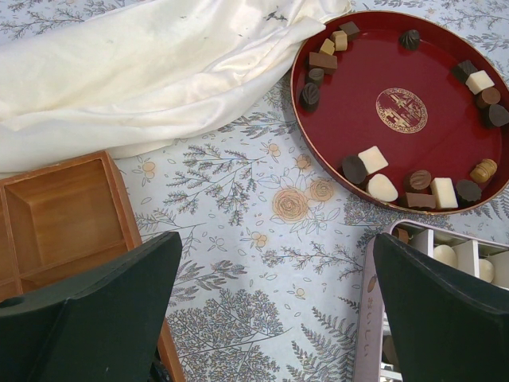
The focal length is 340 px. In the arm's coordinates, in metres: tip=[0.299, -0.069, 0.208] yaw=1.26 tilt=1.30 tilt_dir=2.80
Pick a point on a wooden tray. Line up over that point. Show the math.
Wooden tray: at (38, 226)
Where the gripper would land: (252, 298)
Gap right in the picture ≈ -0.205 m
Gap up in the picture ≈ 0.060 m
Picture right, in the arm's axes = (cos(yaw), sin(yaw)) = (cos(1.26), sin(1.26)) = (0.306, 0.952)
Picture up, in the arm's axes = (-sin(yaw), cos(yaw)) = (-0.952, 0.306)
Move = gap right × picture right + gap up × picture up = -0.205 × (0.306, 0.952) + 0.060 × (-0.952, 0.306) = (-0.120, -0.177) m
New position = tip + move = (0.299, -0.069) + (-0.120, -0.177) = (0.179, -0.246) m
Distance to move = √((-0.120)² + (-0.177)²) = 0.214 m
Lined up before the move (within 0.02 m)? 0.214 ≥ 0.02, so no
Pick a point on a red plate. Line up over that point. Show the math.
Red plate: at (443, 149)
Where the gripper would land: (252, 298)
Gap right in the picture ≈ 0.231 m
Gap up in the picture ≈ 0.184 m
Picture right, in the arm's axes = (cos(yaw), sin(yaw)) = (cos(1.26), sin(1.26)) = (0.306, 0.952)
Picture up, in the arm's axes = (-sin(yaw), cos(yaw)) = (-0.952, 0.306)
Move = gap right × picture right + gap up × picture up = 0.231 × (0.306, 0.952) + 0.184 × (-0.952, 0.306) = (-0.104, 0.276) m
New position = tip + move = (0.299, -0.069) + (-0.104, 0.276) = (0.195, 0.207) m
Distance to move = √((-0.104)² + 0.276²) = 0.295 m
Lined up before the move (within 0.02 m)? 0.295 ≥ 0.02, so no
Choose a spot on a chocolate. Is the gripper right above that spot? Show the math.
Chocolate: at (309, 95)
Where the gripper would land: (252, 298)
Gap right in the picture ≈ 0.058 m
Gap up in the picture ≈ 0.232 m
Picture right, in the arm's axes = (cos(yaw), sin(yaw)) = (cos(1.26), sin(1.26)) = (0.306, 0.952)
Picture up, in the arm's axes = (-sin(yaw), cos(yaw)) = (-0.952, 0.306)
Move = gap right × picture right + gap up × picture up = 0.058 × (0.306, 0.952) + 0.232 × (-0.952, 0.306) = (-0.203, 0.126) m
New position = tip + move = (0.299, -0.069) + (-0.203, 0.126) = (0.096, 0.057) m
Distance to move = √((-0.203)² + 0.126²) = 0.239 m
Lined up (within 0.02 m)? 0.239 ≥ 0.02, so no
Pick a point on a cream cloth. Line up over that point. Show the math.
Cream cloth: at (138, 79)
Where the gripper would land: (252, 298)
Gap right in the picture ≈ -0.134 m
Gap up in the picture ≈ 0.222 m
Picture right, in the arm's axes = (cos(yaw), sin(yaw)) = (cos(1.26), sin(1.26)) = (0.306, 0.952)
Picture up, in the arm's axes = (-sin(yaw), cos(yaw)) = (-0.952, 0.306)
Move = gap right × picture right + gap up × picture up = -0.134 × (0.306, 0.952) + 0.222 × (-0.952, 0.306) = (-0.252, -0.060) m
New position = tip + move = (0.299, -0.069) + (-0.252, -0.060) = (0.047, -0.129) m
Distance to move = √((-0.252)² + (-0.060)²) = 0.259 m
Lined up before the move (within 0.02 m)? 0.259 ≥ 0.02, so no
